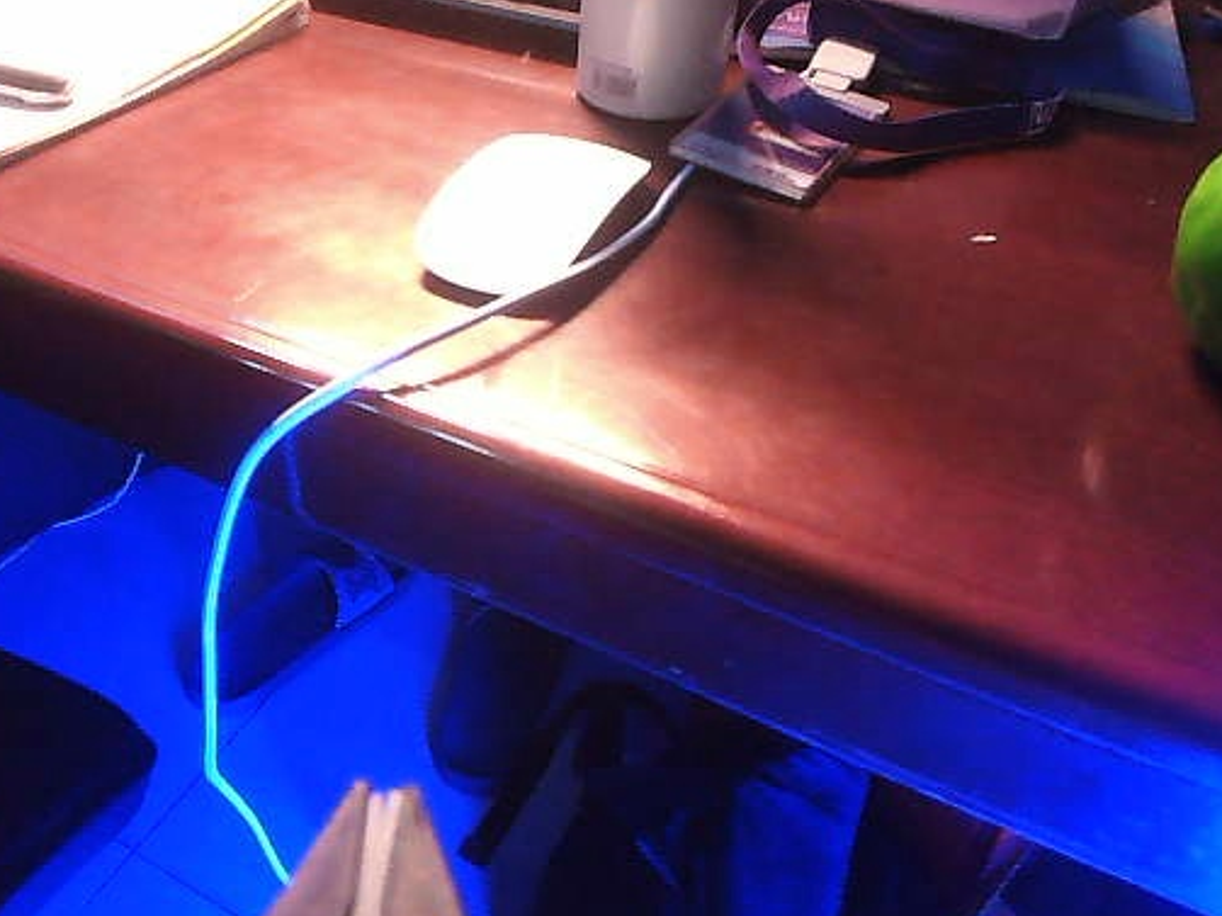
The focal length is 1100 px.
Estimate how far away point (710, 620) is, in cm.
28.9
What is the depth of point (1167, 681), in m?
0.25
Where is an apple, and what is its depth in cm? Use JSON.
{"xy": [1203, 215], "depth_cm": 32.0}
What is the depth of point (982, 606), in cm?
26.2
